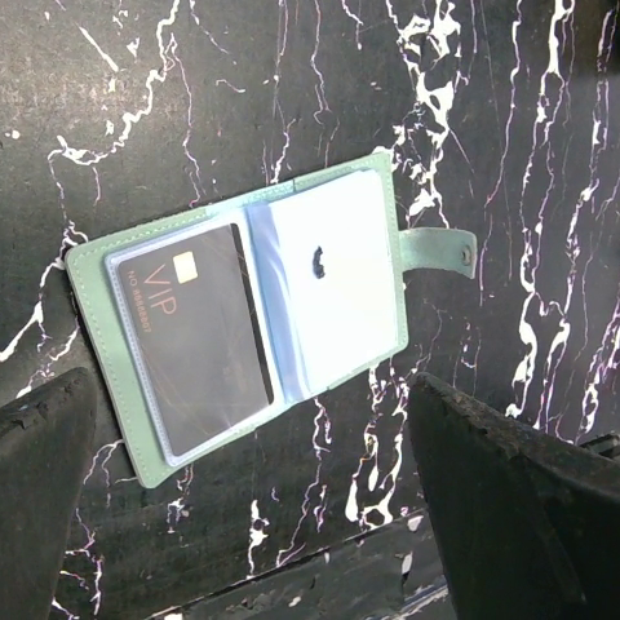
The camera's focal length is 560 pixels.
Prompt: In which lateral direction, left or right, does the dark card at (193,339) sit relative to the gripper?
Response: left

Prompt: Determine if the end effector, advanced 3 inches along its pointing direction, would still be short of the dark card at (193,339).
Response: no

